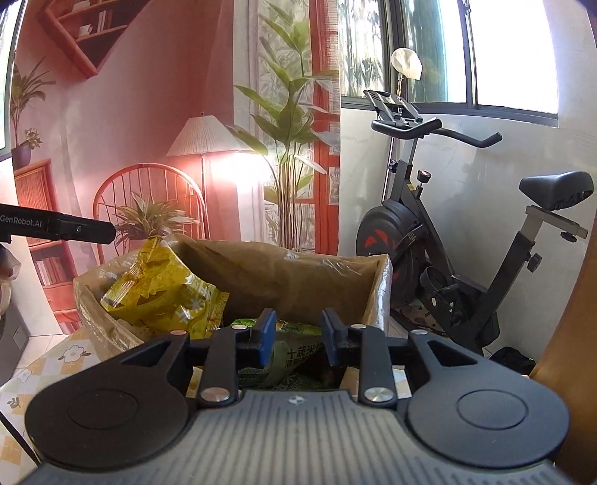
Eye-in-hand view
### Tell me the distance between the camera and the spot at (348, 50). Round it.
129 cm

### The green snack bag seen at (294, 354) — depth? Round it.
28 cm

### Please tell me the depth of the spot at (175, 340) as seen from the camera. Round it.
8 cm

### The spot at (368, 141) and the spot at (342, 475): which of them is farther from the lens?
the spot at (368, 141)

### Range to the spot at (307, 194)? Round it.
100 cm

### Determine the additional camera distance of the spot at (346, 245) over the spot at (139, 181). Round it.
71 cm

